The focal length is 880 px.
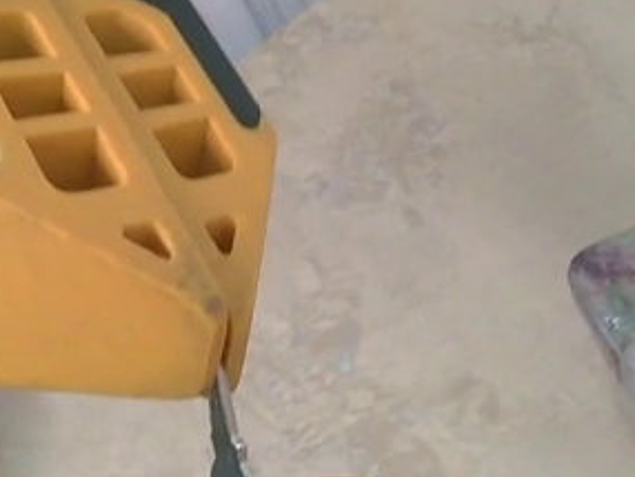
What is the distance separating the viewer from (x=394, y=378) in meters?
0.455

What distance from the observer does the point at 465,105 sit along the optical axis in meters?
0.576

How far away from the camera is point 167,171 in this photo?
0.115 metres

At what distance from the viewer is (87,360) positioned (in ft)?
0.358

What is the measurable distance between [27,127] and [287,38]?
63.4 cm

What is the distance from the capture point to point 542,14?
61.0 cm

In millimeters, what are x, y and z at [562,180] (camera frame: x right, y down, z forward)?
(131, -32, 503)

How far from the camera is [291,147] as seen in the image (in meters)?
0.620

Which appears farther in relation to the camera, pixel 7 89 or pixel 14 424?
pixel 14 424

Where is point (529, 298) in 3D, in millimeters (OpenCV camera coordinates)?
(103, 29, 458)

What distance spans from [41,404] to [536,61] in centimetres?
38.4

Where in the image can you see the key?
(227,462)

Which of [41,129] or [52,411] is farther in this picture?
[52,411]

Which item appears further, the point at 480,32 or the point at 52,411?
the point at 480,32

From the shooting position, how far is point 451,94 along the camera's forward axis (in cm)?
59.1

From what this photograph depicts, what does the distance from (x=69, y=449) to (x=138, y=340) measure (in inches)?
17.05

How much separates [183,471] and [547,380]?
0.189 m

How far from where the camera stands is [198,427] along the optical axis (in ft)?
1.575
